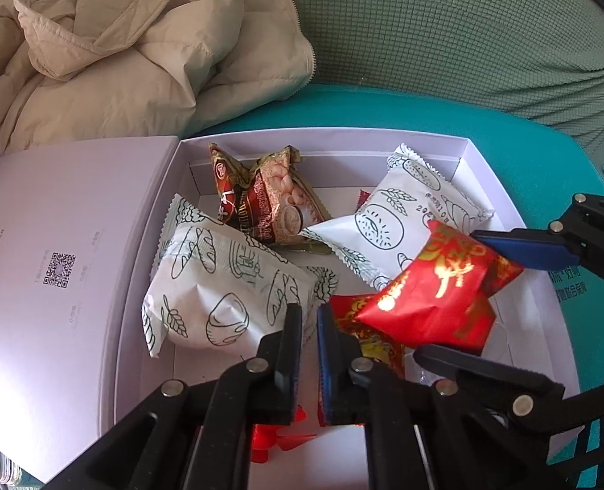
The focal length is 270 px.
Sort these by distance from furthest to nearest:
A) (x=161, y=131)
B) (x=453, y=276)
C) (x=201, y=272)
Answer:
(x=161, y=131) > (x=201, y=272) > (x=453, y=276)

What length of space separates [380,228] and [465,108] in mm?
320

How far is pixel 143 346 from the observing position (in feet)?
0.363

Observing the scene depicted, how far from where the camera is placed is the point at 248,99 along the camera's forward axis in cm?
26.0

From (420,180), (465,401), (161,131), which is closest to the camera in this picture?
(465,401)

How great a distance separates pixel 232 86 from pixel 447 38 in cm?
30.5

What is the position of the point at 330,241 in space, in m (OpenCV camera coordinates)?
(0.016, -0.002, 0.150)

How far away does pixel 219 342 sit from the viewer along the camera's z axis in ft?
0.365

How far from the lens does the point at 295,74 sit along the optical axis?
0.851ft

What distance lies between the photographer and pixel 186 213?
0.454 ft

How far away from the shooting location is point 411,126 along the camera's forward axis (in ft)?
0.903

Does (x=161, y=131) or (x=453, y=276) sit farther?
(x=161, y=131)

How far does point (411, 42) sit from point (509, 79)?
0.182m

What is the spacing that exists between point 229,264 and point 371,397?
8.3 centimetres

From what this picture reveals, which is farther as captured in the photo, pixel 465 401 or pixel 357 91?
pixel 357 91

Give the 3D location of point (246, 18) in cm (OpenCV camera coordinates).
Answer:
(-6.9, -27.0, 24.0)

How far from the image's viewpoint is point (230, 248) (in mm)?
127

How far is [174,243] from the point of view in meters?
0.120

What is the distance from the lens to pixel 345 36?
0.964 ft

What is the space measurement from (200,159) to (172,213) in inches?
2.36

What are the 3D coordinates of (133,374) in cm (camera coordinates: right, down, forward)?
(-7.7, 5.9, 9.7)

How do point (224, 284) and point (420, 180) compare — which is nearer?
point (224, 284)

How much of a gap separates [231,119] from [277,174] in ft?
0.547
